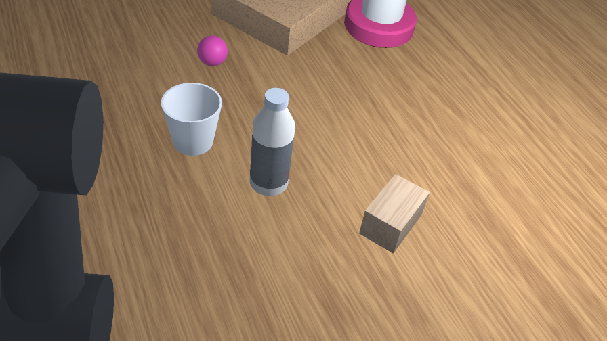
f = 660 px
Input: How much distance separates the camera from the ball at column 212, row 51? Round it.
Output: 1.06 m.
Input: Say the depth of the cup at column 192, row 109. Round it.
Output: Depth: 0.97 m.
Input: Which object has the greater depth, the spot at pixel column 492, row 189 or the spot at pixel column 281, row 37?
Output: The spot at pixel column 281, row 37 is more distant.
Input: What distance separates the block at column 393, row 213 from the camera? Round it.
Output: The camera is 0.86 m from the block at column 393, row 213.
Input: What's the depth to the bottle at column 271, row 145? Round it.
Output: Around 0.85 m.
